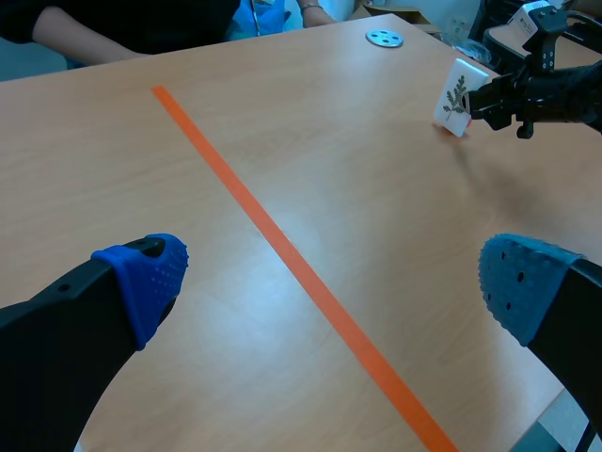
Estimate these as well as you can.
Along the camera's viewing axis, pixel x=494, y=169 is 20.4 in out.
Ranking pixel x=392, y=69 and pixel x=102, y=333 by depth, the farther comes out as pixel x=392, y=69.
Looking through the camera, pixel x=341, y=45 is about 27.8 in away.
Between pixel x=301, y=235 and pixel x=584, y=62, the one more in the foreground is pixel x=301, y=235.
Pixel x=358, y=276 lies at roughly 14.7 in from the camera.
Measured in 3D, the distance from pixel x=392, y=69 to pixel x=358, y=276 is 18.3 in.
